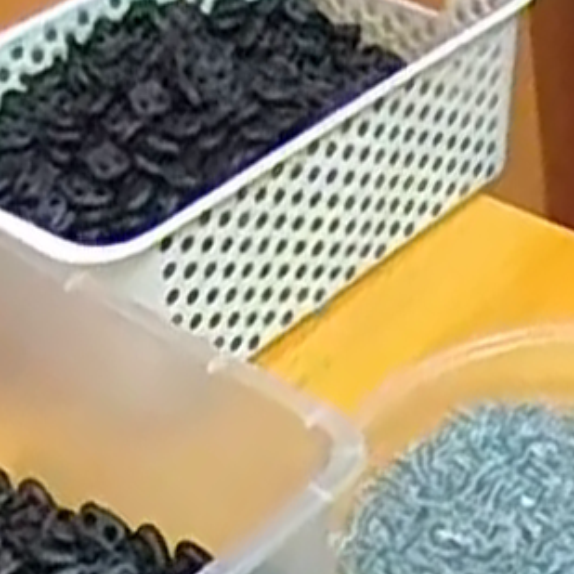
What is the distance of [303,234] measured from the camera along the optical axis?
0.694 metres

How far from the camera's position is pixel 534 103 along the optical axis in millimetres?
1217

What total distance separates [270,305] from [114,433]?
10.5 centimetres

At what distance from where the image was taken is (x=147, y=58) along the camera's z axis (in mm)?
769

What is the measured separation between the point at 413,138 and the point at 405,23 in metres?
0.141

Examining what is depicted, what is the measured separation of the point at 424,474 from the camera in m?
0.606

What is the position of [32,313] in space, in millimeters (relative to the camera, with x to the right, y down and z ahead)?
(-108, 11, 624)

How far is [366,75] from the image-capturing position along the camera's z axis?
832 mm

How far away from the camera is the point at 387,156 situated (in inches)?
28.12

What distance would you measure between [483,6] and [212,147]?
6.92 inches

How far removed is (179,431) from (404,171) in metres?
0.191

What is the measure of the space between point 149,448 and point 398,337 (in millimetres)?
208

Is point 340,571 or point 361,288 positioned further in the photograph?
point 361,288

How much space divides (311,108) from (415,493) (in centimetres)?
25.3

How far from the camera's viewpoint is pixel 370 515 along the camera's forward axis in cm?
59.5

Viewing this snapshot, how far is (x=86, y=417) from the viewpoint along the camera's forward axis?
642mm

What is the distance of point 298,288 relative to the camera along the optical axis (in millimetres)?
713

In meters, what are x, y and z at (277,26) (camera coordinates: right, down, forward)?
(-0.005, -0.152, 0.851)

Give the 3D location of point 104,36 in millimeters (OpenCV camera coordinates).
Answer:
(-99, -137, 801)
